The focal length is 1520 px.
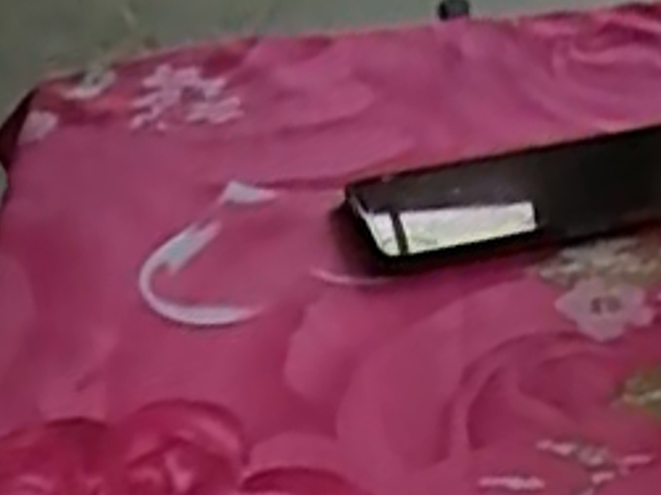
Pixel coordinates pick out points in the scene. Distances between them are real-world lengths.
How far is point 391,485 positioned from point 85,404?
0.131 m

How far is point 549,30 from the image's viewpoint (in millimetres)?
813

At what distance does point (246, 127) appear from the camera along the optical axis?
0.758 meters

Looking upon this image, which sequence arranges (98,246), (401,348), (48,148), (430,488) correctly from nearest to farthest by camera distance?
1. (430,488)
2. (401,348)
3. (98,246)
4. (48,148)

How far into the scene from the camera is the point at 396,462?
530 mm

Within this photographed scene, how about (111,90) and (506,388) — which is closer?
(506,388)

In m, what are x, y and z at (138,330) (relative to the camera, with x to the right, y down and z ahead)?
(-0.078, 0.034, 0.617)

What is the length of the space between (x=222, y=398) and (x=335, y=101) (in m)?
0.237

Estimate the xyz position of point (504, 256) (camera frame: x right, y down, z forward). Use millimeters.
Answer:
(71, 4, 626)

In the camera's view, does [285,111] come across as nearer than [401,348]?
No

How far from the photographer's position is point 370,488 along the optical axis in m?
0.522

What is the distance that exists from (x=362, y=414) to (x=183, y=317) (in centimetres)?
10.7

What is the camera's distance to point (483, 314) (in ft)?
1.952

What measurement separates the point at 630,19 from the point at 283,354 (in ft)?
1.031

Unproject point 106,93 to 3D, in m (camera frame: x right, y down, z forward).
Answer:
(-0.116, -0.080, 0.783)

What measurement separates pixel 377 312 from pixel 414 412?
63 millimetres

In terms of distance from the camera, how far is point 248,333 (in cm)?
61.1

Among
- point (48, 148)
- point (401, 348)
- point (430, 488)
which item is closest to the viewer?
point (430, 488)

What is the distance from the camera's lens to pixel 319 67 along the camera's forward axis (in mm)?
803

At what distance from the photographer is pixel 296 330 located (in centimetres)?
59.9

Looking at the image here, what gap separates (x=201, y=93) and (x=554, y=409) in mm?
309

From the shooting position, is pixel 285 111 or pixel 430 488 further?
pixel 285 111

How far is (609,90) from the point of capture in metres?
0.760
